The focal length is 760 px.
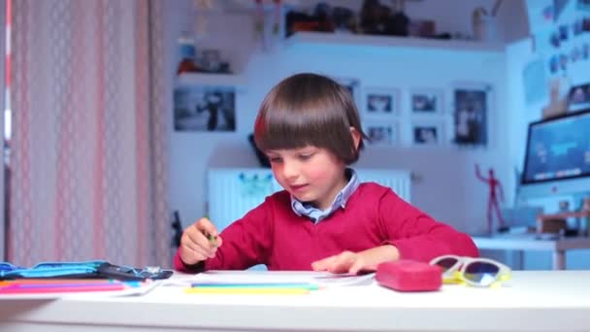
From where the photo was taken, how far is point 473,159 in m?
3.85

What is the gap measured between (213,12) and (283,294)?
2.91 meters

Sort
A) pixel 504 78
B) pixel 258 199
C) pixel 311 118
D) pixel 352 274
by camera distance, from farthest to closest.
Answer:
pixel 504 78 > pixel 258 199 > pixel 311 118 > pixel 352 274

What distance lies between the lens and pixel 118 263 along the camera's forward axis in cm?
246

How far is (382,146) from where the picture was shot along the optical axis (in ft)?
12.1

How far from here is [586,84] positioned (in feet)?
10.9

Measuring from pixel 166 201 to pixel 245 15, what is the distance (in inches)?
48.3

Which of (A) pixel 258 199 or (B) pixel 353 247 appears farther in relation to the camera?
(A) pixel 258 199

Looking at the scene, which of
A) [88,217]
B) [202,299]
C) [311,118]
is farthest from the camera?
[88,217]

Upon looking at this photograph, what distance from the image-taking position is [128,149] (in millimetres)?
2488

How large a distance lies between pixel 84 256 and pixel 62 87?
1.79 ft

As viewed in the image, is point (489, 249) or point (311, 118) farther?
point (489, 249)

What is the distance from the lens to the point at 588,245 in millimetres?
2697

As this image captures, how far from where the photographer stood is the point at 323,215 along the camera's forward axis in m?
1.29

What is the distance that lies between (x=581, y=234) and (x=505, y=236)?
1.11ft

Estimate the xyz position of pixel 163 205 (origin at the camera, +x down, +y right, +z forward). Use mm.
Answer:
(136, -454, 2607)

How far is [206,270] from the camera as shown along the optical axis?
1.12 metres

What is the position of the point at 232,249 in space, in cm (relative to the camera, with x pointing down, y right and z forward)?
(14, -11, 129)

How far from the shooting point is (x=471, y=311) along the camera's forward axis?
606 mm

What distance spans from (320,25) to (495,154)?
1.17m

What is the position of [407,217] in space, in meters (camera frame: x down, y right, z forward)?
(0.08, 0.18, 1.23)

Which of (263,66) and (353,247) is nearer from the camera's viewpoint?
(353,247)

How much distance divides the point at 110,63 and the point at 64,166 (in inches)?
14.5
